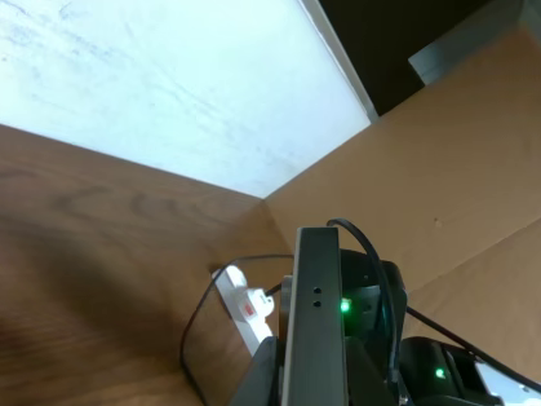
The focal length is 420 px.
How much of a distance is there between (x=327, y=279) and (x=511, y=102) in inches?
38.75

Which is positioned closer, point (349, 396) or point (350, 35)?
point (349, 396)

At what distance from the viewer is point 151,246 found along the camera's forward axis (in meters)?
0.619

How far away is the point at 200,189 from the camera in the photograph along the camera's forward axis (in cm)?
86.6

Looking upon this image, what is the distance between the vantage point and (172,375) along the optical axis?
19.75 inches

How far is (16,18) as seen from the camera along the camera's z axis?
414 mm

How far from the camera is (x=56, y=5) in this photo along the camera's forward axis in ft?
1.374

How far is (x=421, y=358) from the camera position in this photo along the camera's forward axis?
299 millimetres

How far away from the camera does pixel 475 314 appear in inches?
34.54

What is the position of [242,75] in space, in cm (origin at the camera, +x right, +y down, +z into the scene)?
(-4.0, -18.8, 63.6)

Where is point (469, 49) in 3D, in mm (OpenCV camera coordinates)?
(479, -369, 963)

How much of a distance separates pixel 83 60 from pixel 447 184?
0.764 m

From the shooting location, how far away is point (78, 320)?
0.442 metres

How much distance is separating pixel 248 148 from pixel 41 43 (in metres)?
0.453

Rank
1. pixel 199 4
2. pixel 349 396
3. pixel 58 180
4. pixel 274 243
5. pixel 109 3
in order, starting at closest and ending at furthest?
1. pixel 349 396
2. pixel 109 3
3. pixel 199 4
4. pixel 58 180
5. pixel 274 243

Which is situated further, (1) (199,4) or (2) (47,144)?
(2) (47,144)

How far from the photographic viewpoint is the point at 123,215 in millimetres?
605

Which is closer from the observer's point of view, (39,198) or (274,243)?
(39,198)

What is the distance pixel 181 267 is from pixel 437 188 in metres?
0.610

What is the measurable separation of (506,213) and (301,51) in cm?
58.1

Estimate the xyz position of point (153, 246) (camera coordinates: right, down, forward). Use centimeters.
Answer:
(-16.4, 6.2, 61.9)

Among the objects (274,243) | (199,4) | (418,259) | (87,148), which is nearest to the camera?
(199,4)

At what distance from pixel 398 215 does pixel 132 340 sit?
2.243ft
